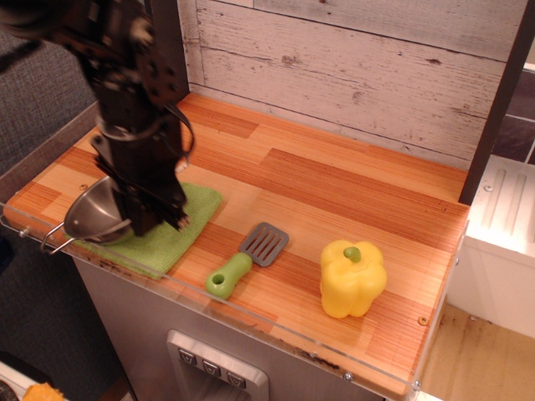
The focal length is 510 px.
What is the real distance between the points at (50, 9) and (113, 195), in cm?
19.9
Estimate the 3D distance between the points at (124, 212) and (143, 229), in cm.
2.2
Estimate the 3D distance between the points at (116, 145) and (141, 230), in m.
0.077
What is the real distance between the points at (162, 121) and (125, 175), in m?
0.050
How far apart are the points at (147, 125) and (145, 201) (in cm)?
6.3
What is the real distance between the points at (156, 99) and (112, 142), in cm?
5.0
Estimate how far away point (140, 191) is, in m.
0.377
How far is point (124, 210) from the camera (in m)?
0.401
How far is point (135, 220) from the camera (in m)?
0.393
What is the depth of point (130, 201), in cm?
37.8
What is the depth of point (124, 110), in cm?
32.4
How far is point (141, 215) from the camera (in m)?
0.380
